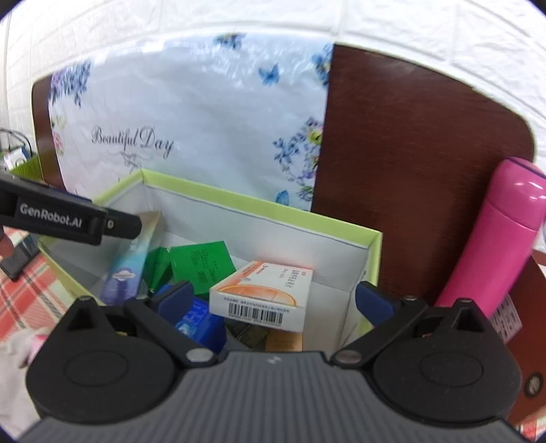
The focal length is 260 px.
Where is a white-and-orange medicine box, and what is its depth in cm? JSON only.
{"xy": [266, 294], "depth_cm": 16.8}
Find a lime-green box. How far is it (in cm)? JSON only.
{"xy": [342, 253], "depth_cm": 23.2}
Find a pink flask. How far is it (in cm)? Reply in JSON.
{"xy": [480, 271], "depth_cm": 15.9}
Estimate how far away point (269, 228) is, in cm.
24.9
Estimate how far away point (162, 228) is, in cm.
29.0
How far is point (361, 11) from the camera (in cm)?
15.3
